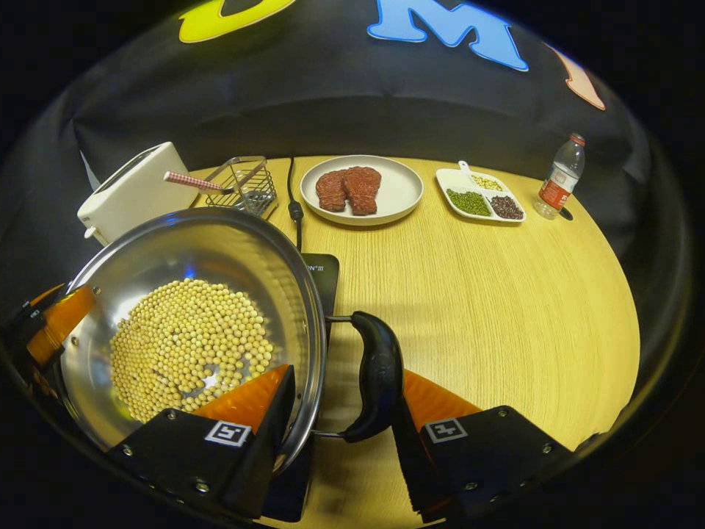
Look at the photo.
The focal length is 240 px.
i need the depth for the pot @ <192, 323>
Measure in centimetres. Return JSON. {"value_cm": 16.7}
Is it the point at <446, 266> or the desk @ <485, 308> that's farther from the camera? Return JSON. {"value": "point at <446, 266>"}
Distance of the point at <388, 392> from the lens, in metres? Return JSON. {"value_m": 0.093}
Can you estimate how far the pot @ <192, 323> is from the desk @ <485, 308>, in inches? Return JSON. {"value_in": 12.5}
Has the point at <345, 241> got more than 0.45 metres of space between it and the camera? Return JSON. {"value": false}
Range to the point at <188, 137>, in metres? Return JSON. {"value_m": 0.397}
